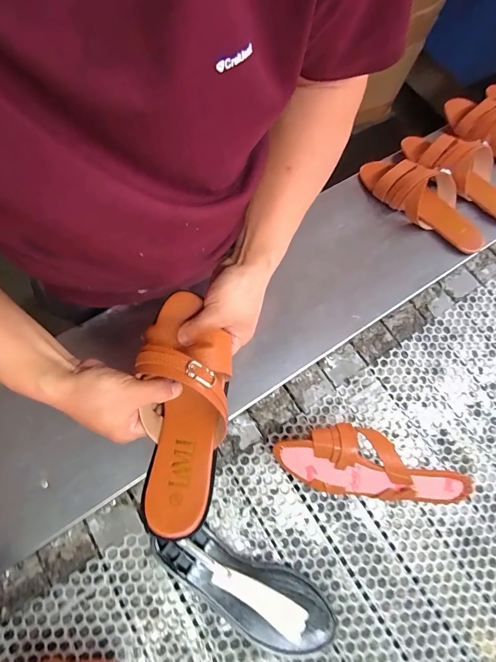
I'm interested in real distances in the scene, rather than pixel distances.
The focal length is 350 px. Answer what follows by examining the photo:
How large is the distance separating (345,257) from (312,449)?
31.9 cm

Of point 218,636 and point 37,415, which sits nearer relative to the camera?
point 218,636

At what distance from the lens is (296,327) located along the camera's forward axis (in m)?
0.56

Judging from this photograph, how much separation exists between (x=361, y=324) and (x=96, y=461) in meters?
0.43

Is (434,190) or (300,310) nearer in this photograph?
(300,310)

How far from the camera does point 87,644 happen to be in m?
0.42

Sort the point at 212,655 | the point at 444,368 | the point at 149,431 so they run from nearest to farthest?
the point at 149,431 → the point at 212,655 → the point at 444,368

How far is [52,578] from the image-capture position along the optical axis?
17.58 inches

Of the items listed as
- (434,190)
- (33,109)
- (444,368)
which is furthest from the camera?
(434,190)

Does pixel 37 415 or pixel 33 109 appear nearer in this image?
pixel 33 109

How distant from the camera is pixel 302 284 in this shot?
1.917 feet

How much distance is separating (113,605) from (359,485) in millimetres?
342

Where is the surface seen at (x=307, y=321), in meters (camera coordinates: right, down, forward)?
(0.093, -0.015, 0.563)

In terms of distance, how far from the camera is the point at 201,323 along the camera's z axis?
1.233 ft

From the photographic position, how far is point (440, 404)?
1.822 feet

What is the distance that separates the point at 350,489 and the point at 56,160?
47.5 centimetres

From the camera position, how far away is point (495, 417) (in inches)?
21.86

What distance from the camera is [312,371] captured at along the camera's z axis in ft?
1.83

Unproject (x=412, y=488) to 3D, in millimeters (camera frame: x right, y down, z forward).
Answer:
(205, 196, 454)

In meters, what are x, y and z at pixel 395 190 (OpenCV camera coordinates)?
(0.251, -0.242, 0.617)

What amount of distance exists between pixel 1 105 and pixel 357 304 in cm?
50.1

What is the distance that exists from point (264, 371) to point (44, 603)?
40.7 cm

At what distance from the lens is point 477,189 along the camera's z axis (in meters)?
0.64
